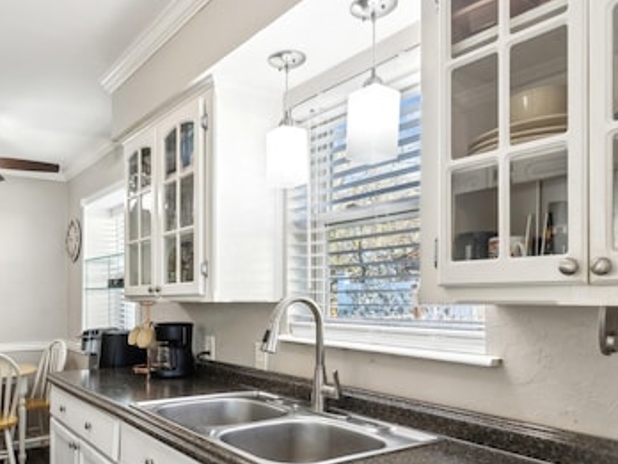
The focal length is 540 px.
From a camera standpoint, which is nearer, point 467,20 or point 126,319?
point 467,20

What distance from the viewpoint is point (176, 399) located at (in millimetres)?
1879

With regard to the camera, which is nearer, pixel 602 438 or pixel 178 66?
pixel 602 438

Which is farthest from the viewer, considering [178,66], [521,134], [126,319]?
[126,319]

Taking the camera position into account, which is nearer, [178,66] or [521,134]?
[521,134]

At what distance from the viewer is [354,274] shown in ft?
6.70

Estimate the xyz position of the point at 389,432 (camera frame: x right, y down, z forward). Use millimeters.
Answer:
(221, 574, 1550)

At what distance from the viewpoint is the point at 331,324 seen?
207 cm

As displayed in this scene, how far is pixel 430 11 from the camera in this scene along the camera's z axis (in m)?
1.34

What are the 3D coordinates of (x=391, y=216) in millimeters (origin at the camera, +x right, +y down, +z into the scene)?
(266, -47, 1937)

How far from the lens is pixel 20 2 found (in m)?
2.02

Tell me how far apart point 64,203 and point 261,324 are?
10.1 feet

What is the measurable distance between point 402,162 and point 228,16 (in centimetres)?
79

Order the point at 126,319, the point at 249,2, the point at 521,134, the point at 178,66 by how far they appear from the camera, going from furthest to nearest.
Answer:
the point at 126,319
the point at 178,66
the point at 249,2
the point at 521,134

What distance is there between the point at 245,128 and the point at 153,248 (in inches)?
27.8

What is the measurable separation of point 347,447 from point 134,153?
1.80 meters

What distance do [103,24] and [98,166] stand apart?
6.40 ft

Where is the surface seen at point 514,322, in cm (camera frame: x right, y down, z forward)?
(50, 24, 147)

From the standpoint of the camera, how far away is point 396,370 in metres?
1.72

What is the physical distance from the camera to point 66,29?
7.35ft

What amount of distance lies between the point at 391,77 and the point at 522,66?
0.77m

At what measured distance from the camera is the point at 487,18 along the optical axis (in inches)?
49.9

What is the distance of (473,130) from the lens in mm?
1277
